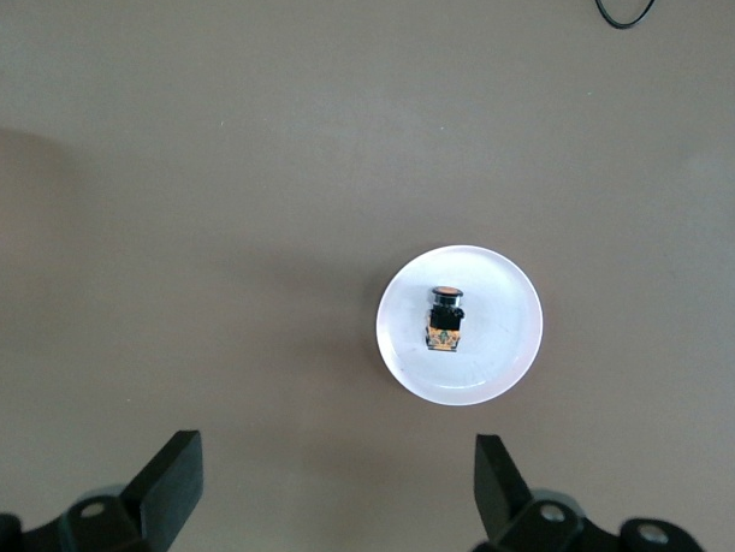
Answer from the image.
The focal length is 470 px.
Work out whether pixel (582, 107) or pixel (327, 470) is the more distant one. Pixel (327, 470).
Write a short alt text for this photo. A small black and orange component sits on a round white plate between two black gripper fingers.
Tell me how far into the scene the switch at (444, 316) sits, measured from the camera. 50.1 cm.
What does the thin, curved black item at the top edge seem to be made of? Rubber or plastic-coated wire
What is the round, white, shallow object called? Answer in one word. Plate
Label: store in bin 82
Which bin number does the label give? Bin 82
